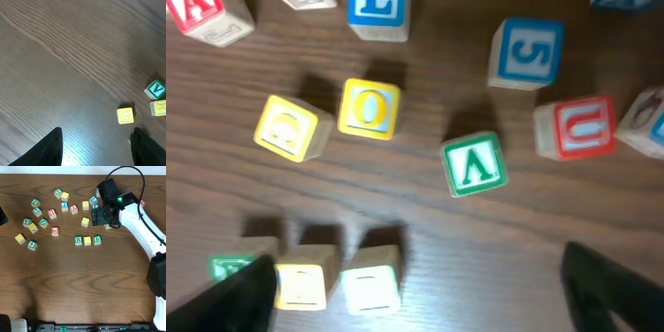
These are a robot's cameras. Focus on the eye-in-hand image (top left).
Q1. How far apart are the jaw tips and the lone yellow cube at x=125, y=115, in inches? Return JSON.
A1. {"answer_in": 8.6}

